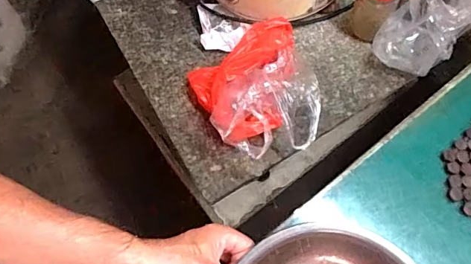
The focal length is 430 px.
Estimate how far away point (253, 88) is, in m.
0.579
